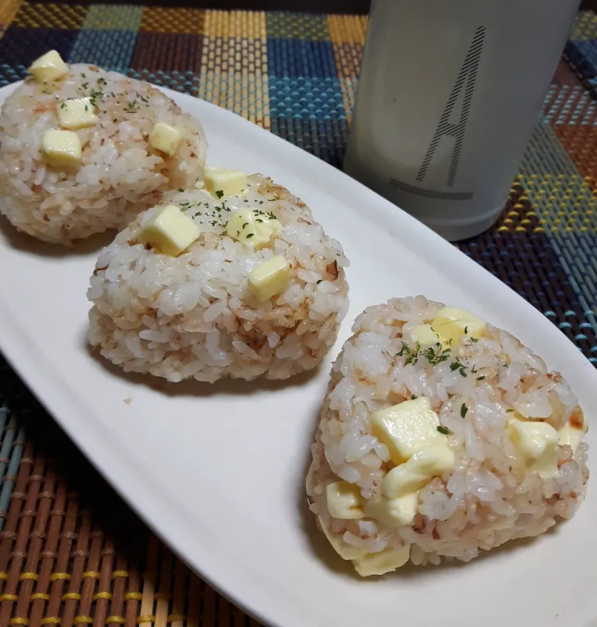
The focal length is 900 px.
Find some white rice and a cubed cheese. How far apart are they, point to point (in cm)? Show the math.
White rice: at (474, 437), depth ≈ 23.7 cm
Cubed cheese: at (406, 427), depth ≈ 23.4 cm
Difference across the image ≈ 1.8 cm
Depth difference = 23.7 − 23.4 = 0.3 cm
Total distance = √(difference across the image² + depth difference²) = √(1.8² + 0.3²) = 1.8 cm
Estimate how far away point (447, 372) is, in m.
0.25
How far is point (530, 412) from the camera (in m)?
0.24
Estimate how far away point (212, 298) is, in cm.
27.6
